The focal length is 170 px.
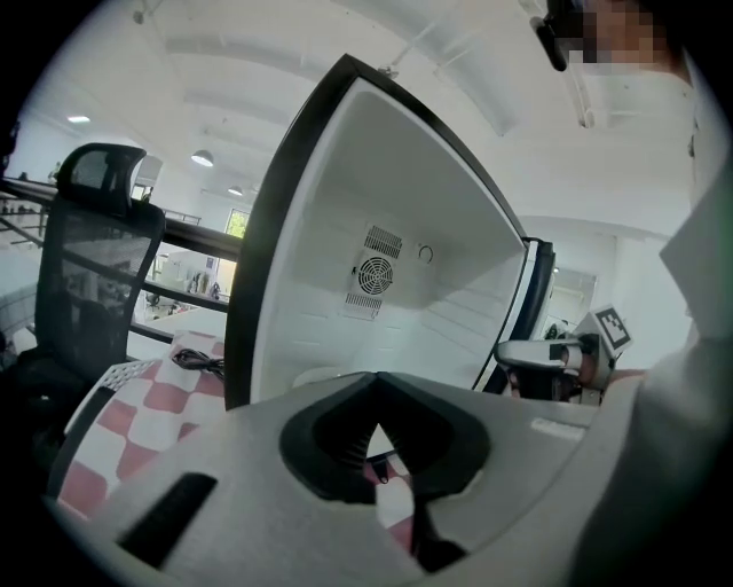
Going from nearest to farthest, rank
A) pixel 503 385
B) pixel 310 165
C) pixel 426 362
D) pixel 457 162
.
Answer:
pixel 310 165, pixel 457 162, pixel 503 385, pixel 426 362

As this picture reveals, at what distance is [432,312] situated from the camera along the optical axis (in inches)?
17.97

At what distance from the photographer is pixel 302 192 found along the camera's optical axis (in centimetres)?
9.9

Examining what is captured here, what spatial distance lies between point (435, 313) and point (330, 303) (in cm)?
27.7

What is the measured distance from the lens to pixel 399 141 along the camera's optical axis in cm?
14.6

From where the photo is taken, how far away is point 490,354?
1.012 ft

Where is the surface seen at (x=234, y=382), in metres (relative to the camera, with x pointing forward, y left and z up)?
(0.107, 0.107, -0.071)

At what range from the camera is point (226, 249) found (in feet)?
1.43

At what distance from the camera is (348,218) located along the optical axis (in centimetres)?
32.7

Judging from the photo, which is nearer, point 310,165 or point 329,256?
point 310,165

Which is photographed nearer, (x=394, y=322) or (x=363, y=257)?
(x=363, y=257)

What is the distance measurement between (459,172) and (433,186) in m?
0.05

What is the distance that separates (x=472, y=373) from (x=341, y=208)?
0.44 m

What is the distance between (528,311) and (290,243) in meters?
0.41

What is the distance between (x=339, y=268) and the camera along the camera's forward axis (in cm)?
35.0

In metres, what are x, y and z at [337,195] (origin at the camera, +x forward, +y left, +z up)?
(0.297, 0.061, 0.182)

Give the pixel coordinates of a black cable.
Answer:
(199, 360)

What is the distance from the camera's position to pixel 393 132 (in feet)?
0.44
